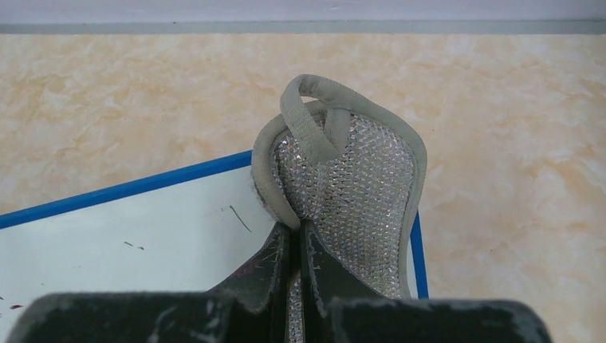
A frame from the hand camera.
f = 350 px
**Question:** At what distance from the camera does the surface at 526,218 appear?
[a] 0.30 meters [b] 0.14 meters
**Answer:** [a] 0.30 meters

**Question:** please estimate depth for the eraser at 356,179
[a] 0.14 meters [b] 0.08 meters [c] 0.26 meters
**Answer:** [a] 0.14 meters

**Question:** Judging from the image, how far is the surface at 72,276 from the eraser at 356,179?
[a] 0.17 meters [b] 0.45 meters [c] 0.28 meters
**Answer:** [a] 0.17 meters

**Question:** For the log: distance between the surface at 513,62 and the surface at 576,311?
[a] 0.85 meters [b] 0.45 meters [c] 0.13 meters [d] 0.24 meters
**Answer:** [d] 0.24 meters

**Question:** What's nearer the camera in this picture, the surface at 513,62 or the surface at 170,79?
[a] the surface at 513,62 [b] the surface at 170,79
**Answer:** [a] the surface at 513,62

